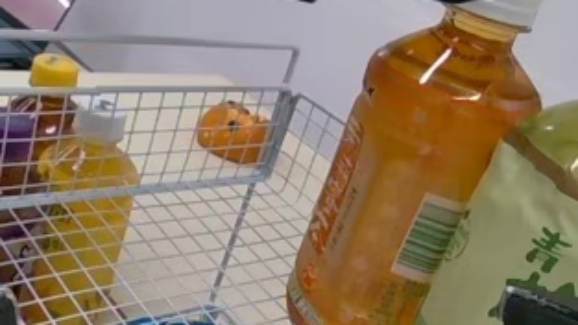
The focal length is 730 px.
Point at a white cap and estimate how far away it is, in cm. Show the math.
Position in the image: (96, 120)
Opposite edges: (77, 113), (126, 123)
Span in pixels = sqrt((126 - 77)^2 + (123 - 113)^2) = 50 px
Actual span ≈ 2.8 cm
Depth = focal length * actual span / span in pixels = 730 * 2.8 / 50 = 40.9 cm
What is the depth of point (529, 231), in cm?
20.0
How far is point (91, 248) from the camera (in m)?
0.422
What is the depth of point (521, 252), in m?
0.203
